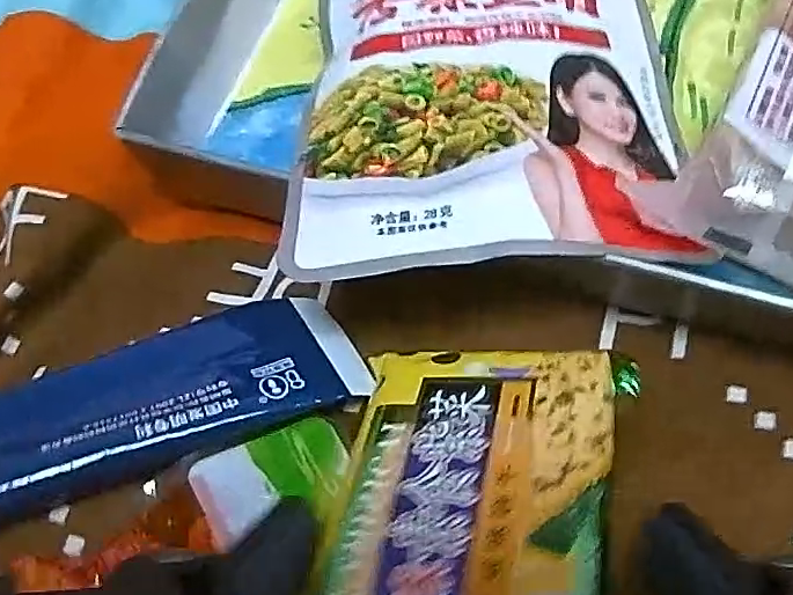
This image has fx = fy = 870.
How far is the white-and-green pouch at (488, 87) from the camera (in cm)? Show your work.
Actual size ≈ 9.1 cm
Opposite edges: (314, 97), (664, 78)
Size in the image = √((664 − 314)² + (97 − 78)²) = 351 px
Distance = focal length × actual size ÷ size in the image = 870 × 9.1 ÷ 351 = 22.6 cm
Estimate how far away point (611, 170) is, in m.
0.195
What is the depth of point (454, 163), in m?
0.190
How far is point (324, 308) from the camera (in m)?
0.220
